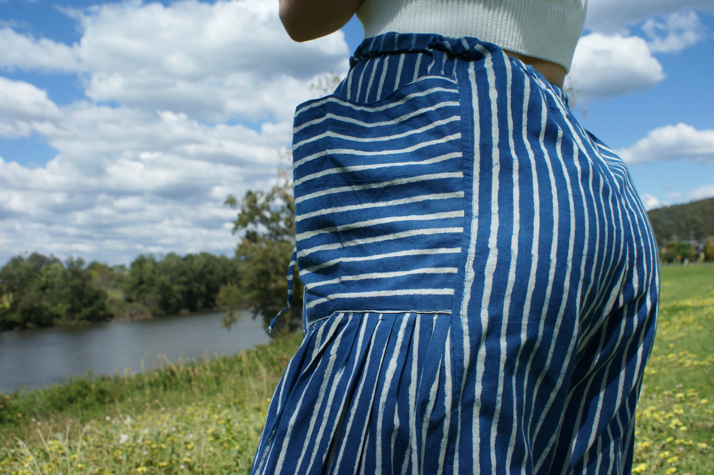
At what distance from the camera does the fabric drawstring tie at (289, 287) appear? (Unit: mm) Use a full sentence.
Relative to the camera, the fabric drawstring tie at (289, 287) sits at a depth of 821 mm.
